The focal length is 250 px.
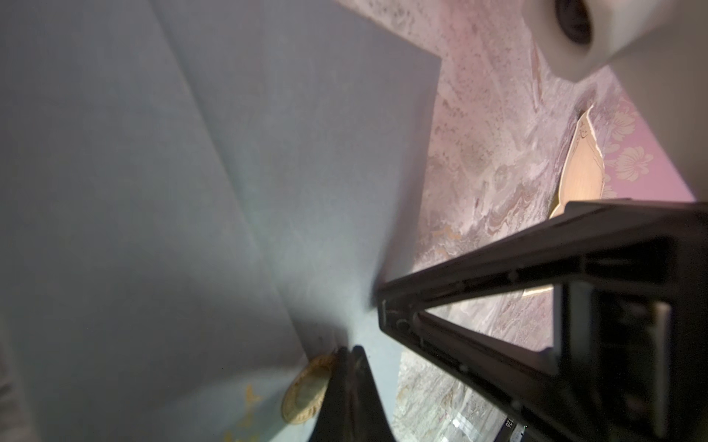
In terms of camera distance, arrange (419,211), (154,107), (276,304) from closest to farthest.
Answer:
(154,107), (276,304), (419,211)

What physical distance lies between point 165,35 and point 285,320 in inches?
2.76

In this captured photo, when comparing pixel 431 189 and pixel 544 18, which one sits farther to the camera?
pixel 431 189

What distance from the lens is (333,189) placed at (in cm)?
7.6

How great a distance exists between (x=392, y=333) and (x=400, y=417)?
3.29 inches

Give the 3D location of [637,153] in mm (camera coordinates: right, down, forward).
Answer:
(452, -95, 390)

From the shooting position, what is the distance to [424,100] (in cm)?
9.4

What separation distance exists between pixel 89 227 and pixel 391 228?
82 mm

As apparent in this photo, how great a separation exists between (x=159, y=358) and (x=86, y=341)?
14 mm

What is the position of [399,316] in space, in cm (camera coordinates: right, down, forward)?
(1.8, 3.5, 9.2)

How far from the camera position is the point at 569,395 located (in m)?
0.07

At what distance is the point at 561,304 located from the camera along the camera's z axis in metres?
0.08

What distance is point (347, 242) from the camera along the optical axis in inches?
3.33

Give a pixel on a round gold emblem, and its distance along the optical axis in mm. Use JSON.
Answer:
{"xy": [304, 394], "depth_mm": 89}

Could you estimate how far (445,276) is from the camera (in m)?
0.08

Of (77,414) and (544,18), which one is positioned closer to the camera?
(77,414)

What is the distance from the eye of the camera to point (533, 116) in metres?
0.16

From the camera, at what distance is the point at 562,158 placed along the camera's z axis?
9.10 inches
